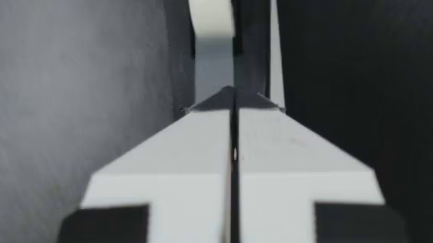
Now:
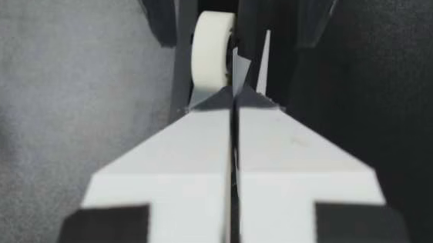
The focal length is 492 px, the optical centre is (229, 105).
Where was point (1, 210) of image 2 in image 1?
out of view
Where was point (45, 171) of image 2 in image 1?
[18, 173]
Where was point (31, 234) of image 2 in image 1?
out of view
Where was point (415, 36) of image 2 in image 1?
out of view
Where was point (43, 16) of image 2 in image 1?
out of view
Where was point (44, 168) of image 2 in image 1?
[16, 169]
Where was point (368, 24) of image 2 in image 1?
out of view
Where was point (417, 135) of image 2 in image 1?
out of view
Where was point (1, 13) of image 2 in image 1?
out of view
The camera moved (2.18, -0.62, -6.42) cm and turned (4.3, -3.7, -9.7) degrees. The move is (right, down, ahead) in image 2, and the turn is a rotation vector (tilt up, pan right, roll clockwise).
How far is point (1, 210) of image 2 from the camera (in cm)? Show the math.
Same point in image 1: out of view, so can't triangulate
Estimated depth: about 37.2 cm
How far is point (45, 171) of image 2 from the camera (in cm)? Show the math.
Same point in image 1: (18, 173)
Lens distortion: small
With the camera's turn undone = (18, 173) rotated by (-4.3, 3.7, 9.7) degrees = (41, 175)
Shift in x = 41 - 45 = -4 px, too small to triangulate
Estimated depth: about 37.1 cm
